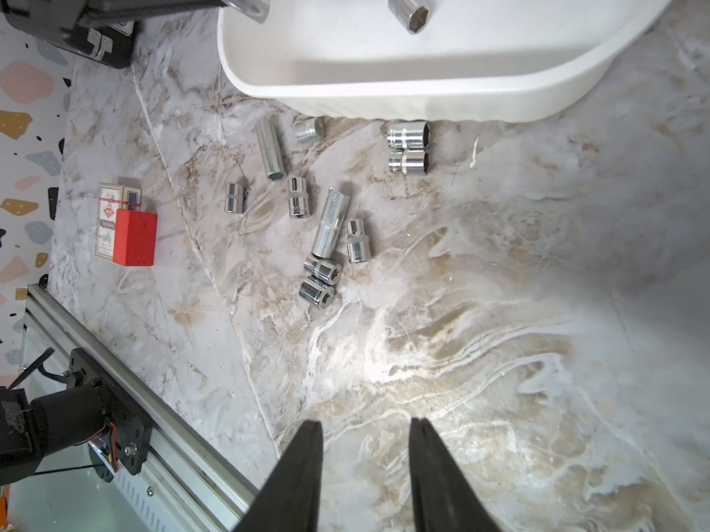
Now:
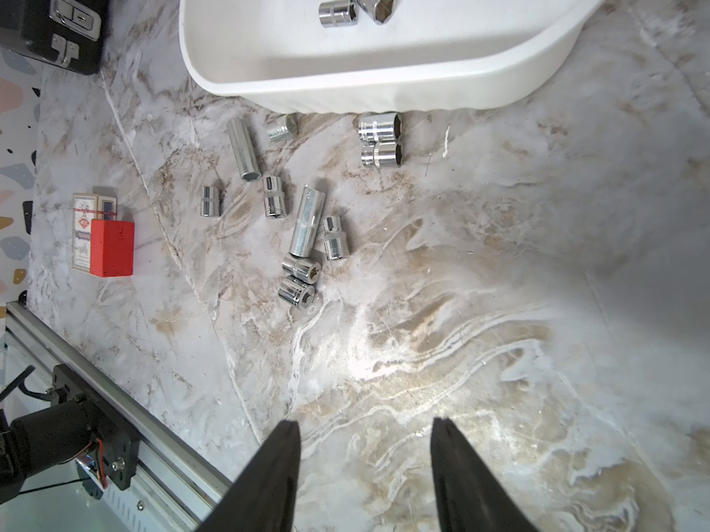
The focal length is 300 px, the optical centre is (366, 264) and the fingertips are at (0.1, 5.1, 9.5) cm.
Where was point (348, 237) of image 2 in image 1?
[371, 241]
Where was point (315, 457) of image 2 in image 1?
[327, 455]
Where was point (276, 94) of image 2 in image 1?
[308, 98]
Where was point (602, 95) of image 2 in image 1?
[636, 114]
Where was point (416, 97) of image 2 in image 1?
[447, 108]
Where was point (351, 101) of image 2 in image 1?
[382, 108]
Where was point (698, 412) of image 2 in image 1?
out of view
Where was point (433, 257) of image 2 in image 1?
[456, 265]
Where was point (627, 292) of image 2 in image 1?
[653, 312]
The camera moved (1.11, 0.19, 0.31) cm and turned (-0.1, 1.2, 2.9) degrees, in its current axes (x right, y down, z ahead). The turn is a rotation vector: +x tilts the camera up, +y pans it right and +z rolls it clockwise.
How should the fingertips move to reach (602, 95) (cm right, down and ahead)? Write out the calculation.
Match in image 1: (636, 114)
Lens distortion: small, but non-square pixels can throw off triangulation
Estimated depth ≈ 15.5 cm
Right of the camera ≈ 12.2 cm
Down from the camera ≈ -8.2 cm
Offset = (right, down, depth) - fingertips = (12.2, -8.2, 15.5) - (0.1, 5.1, 9.5) = (12.1, -13.3, 6.0) cm
Between the fingers? no
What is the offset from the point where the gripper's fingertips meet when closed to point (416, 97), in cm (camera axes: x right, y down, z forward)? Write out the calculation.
Match in image 1: (447, 108)
Lens distortion: small, but non-square pixels can throw off triangulation
Estimated depth ≈ 16.0 cm
Right of the camera ≈ 2.6 cm
Down from the camera ≈ -8.3 cm
Offset = (right, down, depth) - fingertips = (2.6, -8.3, 16.0) - (0.1, 5.1, 9.5) = (2.5, -13.4, 6.5) cm
Between the fingers? no
